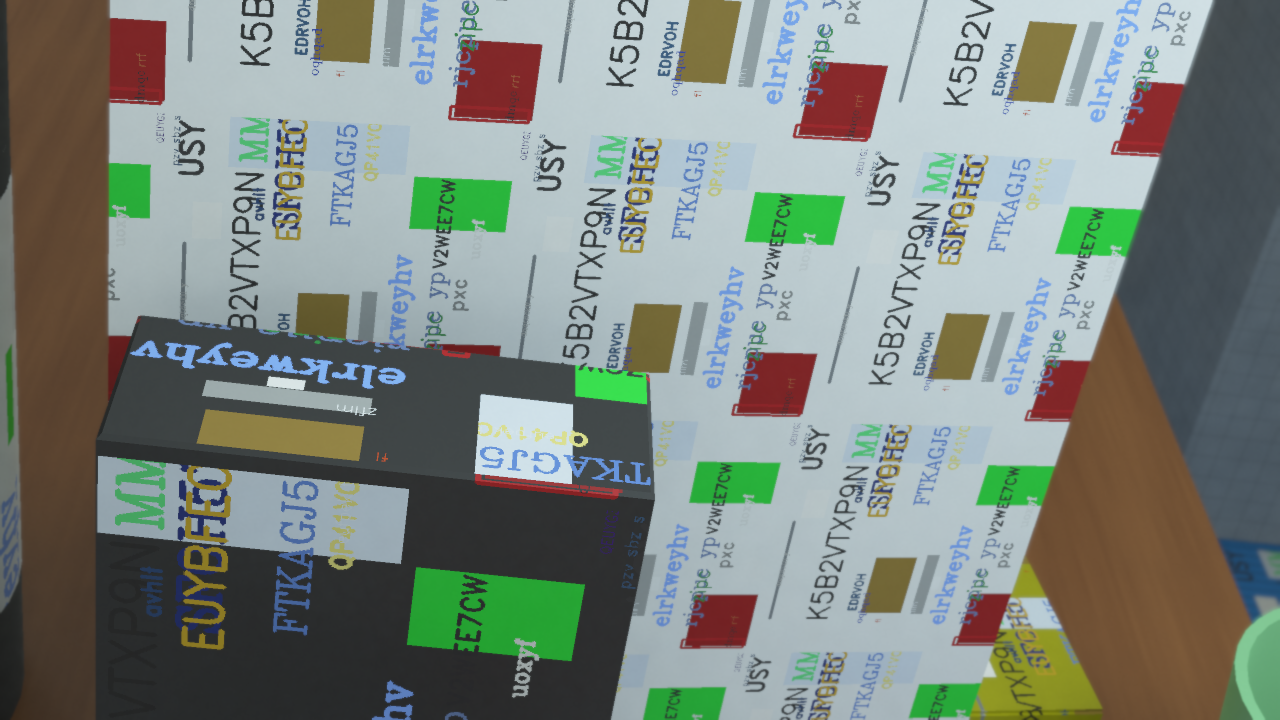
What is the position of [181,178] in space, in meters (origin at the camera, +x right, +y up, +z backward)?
(-0.079, 0.031, -0.344)

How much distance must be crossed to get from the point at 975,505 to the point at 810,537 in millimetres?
36

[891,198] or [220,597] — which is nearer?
[220,597]

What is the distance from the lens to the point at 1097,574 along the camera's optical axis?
2.106 feet

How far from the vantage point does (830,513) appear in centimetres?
41.6

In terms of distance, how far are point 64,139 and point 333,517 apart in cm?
48.7

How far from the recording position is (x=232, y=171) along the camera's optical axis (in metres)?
0.345

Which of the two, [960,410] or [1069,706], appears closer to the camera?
[960,410]

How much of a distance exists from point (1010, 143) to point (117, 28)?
0.528 feet

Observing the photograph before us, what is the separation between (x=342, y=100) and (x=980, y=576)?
0.181 meters

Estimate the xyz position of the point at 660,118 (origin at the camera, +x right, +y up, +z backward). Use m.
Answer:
(0.004, 0.043, -0.354)

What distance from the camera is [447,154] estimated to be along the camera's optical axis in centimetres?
35.0

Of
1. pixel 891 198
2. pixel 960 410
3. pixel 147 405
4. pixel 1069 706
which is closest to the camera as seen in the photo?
pixel 147 405

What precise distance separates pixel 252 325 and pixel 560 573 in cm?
7.7

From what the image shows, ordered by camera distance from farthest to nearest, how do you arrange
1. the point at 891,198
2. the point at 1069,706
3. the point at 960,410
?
the point at 1069,706 > the point at 960,410 > the point at 891,198

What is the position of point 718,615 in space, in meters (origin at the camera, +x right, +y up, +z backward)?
(0.017, -0.055, -0.427)

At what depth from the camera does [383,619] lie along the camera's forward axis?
0.338 metres

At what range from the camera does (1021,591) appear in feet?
1.945

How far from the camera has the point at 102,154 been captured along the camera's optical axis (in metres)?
0.763

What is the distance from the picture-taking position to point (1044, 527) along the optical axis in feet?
2.160

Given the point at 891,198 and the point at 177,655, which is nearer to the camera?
the point at 177,655

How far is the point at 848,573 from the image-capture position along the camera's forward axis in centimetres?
42.6
